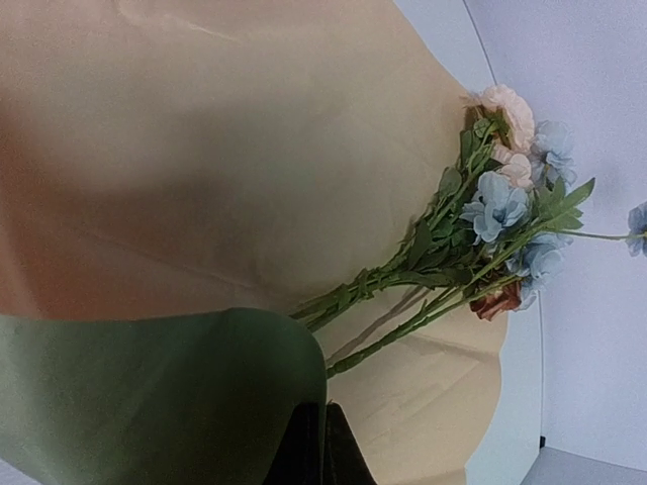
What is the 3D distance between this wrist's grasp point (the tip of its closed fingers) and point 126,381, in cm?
11.1

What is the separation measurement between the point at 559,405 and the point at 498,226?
0.53 m

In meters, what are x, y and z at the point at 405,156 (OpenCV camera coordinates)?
(0.073, -0.070, 0.270)

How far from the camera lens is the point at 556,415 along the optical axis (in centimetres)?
52.4

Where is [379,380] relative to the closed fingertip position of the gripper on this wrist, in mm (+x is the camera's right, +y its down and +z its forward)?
(46, 53, 154)

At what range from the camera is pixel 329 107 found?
0.743ft

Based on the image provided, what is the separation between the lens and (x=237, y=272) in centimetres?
18.8

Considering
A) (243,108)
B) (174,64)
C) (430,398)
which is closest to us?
(174,64)

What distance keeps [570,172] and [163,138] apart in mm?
343

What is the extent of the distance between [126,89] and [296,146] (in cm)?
10.7

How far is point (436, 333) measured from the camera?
28.9 centimetres

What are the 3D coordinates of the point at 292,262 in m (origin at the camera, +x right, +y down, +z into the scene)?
(-0.014, 0.011, 0.208)

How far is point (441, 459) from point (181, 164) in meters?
0.36

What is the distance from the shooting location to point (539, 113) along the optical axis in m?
0.39

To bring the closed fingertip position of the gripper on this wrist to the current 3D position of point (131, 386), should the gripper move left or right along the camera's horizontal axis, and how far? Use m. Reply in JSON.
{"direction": "left", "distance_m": 0.094}

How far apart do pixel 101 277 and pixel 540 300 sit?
21.74 inches

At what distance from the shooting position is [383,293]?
0.25m

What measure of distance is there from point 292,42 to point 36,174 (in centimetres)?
17.7

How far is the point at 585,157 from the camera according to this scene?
36.1cm

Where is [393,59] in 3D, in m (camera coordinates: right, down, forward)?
(0.067, -0.159, 0.268)

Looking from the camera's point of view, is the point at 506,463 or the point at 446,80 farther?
the point at 506,463

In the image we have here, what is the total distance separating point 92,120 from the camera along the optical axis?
0.470 feet

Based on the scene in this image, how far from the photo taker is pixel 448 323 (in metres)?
0.30

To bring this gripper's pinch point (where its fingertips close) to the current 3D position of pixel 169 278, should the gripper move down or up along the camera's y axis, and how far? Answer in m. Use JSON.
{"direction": "up", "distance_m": 0.033}

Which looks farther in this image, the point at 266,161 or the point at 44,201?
the point at 266,161

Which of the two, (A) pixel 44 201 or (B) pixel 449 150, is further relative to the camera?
(B) pixel 449 150

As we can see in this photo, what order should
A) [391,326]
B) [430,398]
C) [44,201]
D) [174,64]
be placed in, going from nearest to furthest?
[44,201] → [174,64] → [391,326] → [430,398]
